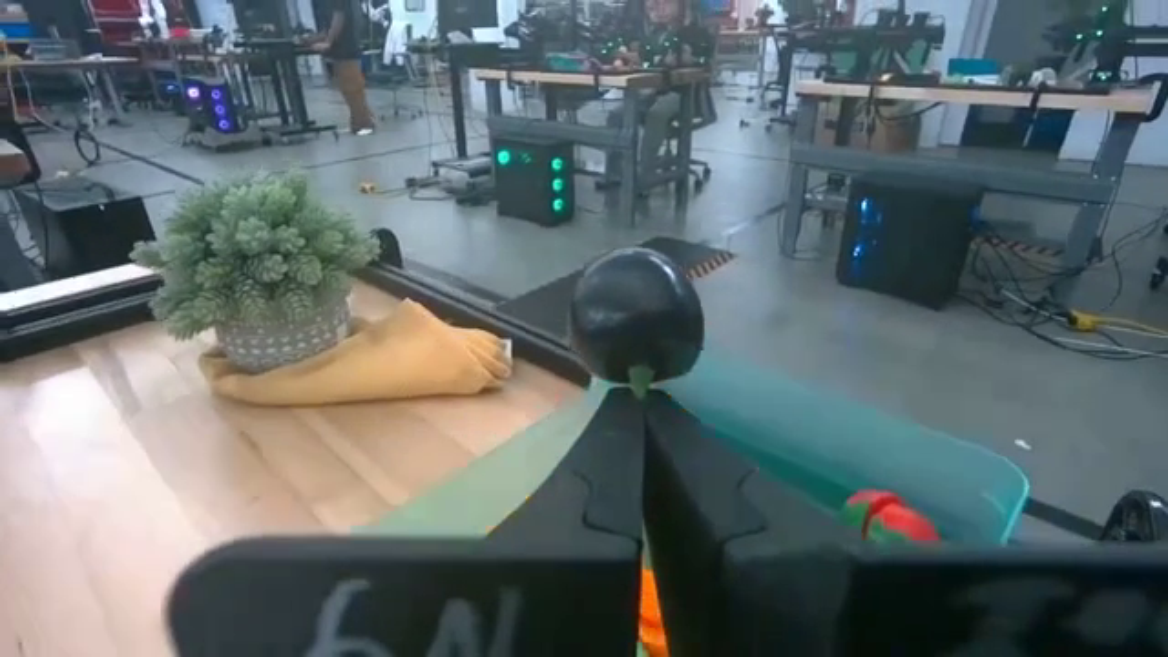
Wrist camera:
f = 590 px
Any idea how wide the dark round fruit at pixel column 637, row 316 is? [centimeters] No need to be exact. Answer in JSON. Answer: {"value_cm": 3}
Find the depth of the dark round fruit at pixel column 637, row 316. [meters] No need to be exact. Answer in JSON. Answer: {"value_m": 0.11}
